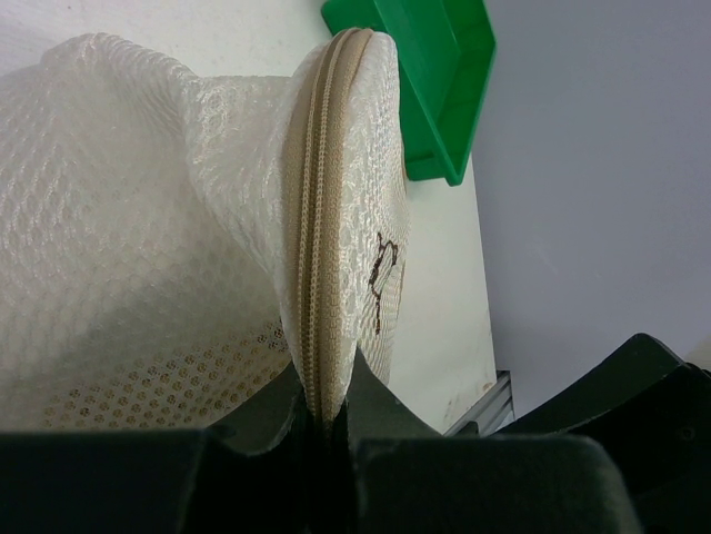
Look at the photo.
> Say the depth of the spot at pixel column 689, row 428.
[A] 29.7 centimetres [B] 14.9 centimetres
[B]
> Report the depth difference of the spot at pixel column 681, row 265 with respect to the spot at pixel column 220, row 385.
[A] 144.7 centimetres [B] 83.3 centimetres [C] 48.0 centimetres
[C]
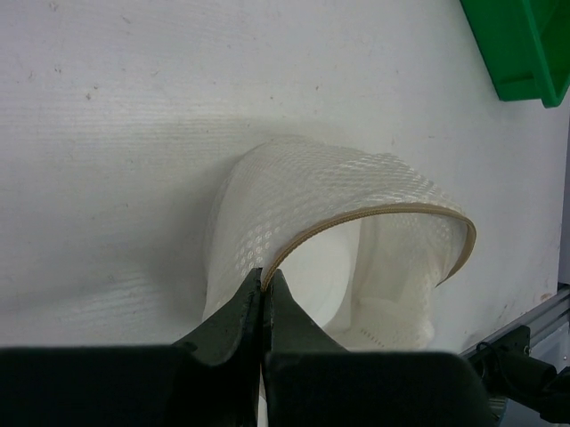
> Say the depth of the spot at pixel column 533, row 52.
[A] 21.9 centimetres [B] 59.8 centimetres [C] 36.2 centimetres [D] 13.2 centimetres
[C]
> Report the depth difference of the spot at pixel column 419, row 319 with respect to the spot at pixel column 0, row 294.
[A] 10.8 centimetres [B] 4.9 centimetres [C] 16.0 centimetres [D] 7.3 centimetres
[B]
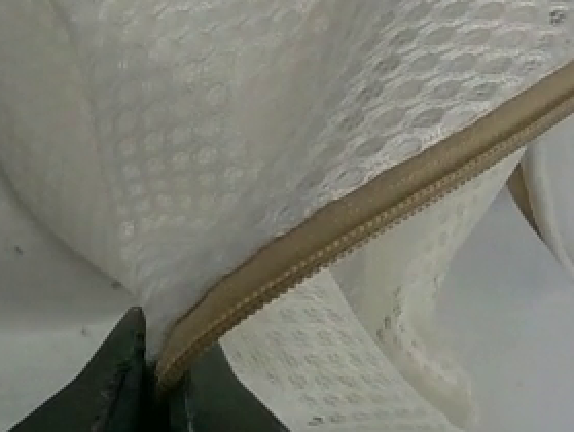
> Say the depth of the spot at pixel column 140, row 173.
[A] 25.7 centimetres [B] 49.1 centimetres [C] 13.4 centimetres [D] 94.0 centimetres
[C]
> Report the depth difference of the spot at pixel column 377, row 295 with respect to the spot at pixel column 278, row 93.
[A] 3.9 centimetres [B] 12.5 centimetres [C] 7.0 centimetres [D] 22.4 centimetres
[A]
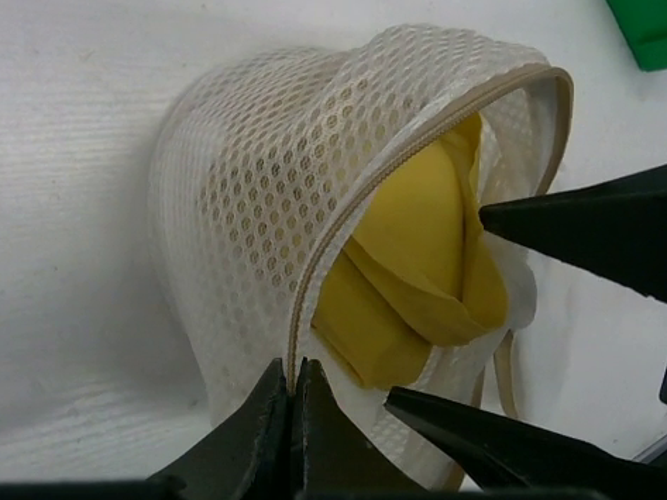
> Say the depth of the spot at pixel column 158, row 410.
[A] 11.7 centimetres [B] 22.2 centimetres
[B]
> Report the depth difference of the spot at pixel column 553, row 299 with respect to the spot at pixel column 261, row 148.
[A] 23.6 centimetres [B] 16.1 centimetres
[A]
